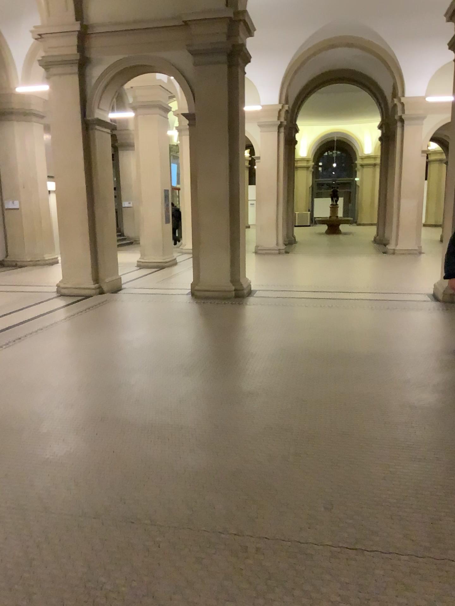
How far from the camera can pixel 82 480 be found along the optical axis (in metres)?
3.05

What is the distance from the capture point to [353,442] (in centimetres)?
348

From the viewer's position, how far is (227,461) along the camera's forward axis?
3264 mm

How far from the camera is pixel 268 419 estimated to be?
3895 millimetres

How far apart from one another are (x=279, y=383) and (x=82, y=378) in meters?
1.86

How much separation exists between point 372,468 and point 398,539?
67cm

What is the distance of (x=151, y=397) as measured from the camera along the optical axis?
4340 millimetres

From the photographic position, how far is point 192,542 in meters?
2.49

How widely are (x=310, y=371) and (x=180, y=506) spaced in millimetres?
2407

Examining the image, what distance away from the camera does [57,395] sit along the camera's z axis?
441cm

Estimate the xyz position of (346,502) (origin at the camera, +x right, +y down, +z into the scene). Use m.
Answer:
(0.66, 1.14, 2.80)

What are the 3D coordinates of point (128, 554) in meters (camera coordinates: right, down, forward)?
(-0.47, 1.23, 2.41)

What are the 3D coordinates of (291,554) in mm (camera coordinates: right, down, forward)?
(309, 1225, 2395)

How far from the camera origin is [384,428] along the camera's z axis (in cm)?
369

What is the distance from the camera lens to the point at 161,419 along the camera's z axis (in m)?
3.92

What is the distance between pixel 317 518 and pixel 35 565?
1404mm
